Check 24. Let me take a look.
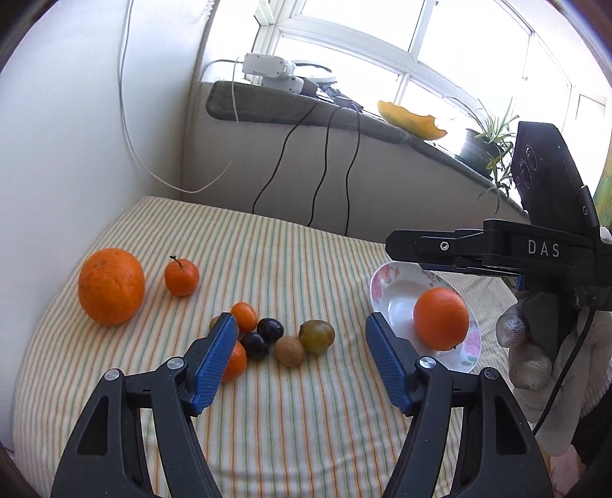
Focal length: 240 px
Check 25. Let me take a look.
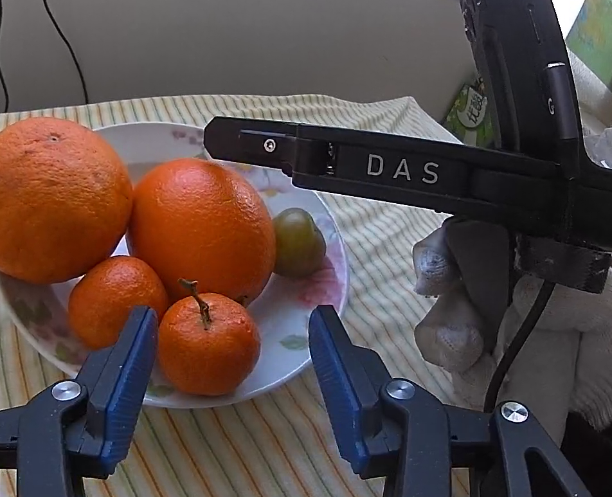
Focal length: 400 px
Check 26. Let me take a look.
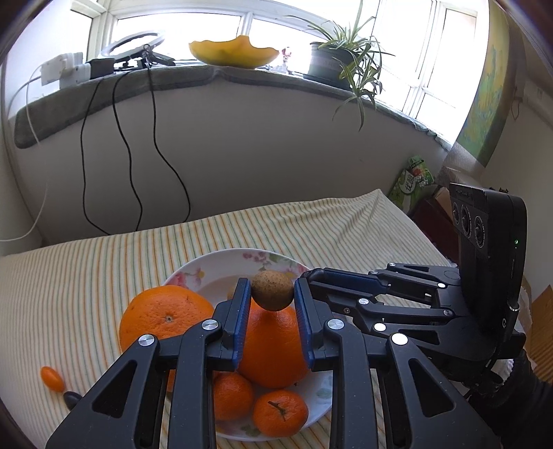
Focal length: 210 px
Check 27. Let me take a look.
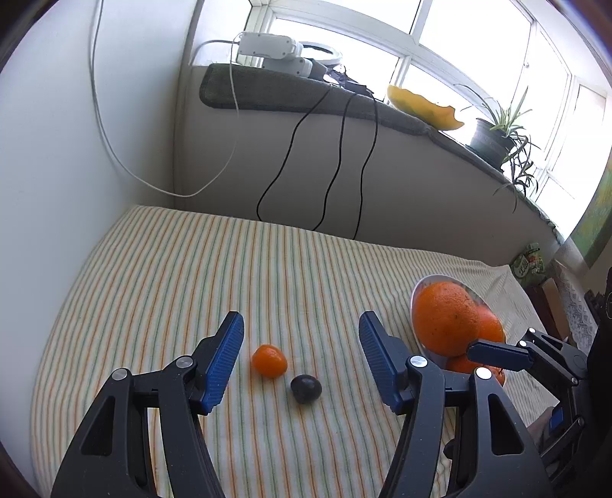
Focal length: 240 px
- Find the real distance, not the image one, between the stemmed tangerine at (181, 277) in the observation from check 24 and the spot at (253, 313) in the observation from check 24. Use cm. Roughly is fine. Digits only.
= 8
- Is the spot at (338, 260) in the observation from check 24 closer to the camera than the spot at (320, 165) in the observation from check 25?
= no
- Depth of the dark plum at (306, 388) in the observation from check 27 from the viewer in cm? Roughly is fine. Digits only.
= 16
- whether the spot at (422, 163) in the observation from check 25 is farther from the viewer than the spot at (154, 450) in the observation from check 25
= no
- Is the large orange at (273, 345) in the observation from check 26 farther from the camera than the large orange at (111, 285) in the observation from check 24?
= no
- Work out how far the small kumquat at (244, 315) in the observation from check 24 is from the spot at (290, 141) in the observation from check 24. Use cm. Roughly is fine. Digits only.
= 36
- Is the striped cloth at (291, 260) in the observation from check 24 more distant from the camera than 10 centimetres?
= yes
